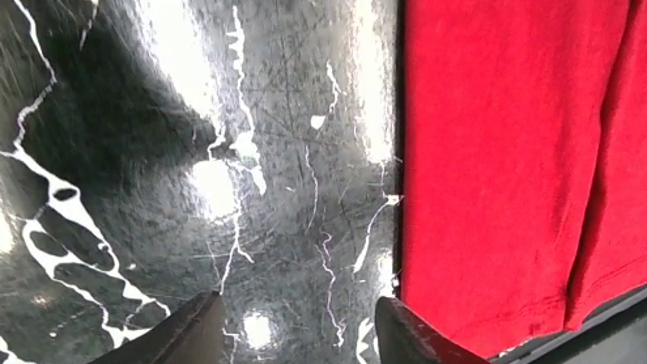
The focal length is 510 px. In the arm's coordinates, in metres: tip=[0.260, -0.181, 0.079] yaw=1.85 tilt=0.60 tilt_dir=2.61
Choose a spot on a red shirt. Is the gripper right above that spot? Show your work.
Red shirt: pixel (513, 117)
Going straight down, the gripper lands at: (223, 216)
Gap right in the picture ≈ 0.142 m
Gap up in the picture ≈ 0.029 m
Picture right, in the arm's axes = (cos(yaw), sin(yaw)) = (cos(1.85), sin(1.85)) = (-0.276, 0.961)
Picture up, in the arm's axes = (-sin(yaw), cos(yaw)) = (-0.961, -0.276)
Move = gap right * picture right + gap up * picture up = 0.142 * (-0.276, 0.961) + 0.029 * (-0.961, -0.276) = (-0.067, 0.128) m
New position = tip + move = (0.260, -0.181) + (-0.067, 0.128) = (0.193, -0.053) m
Length of the move = sqrt((-0.067)^2 + 0.128^2) = 0.144 m
Lined up (within 0.02 m)? 0.144 >= 0.02, so no
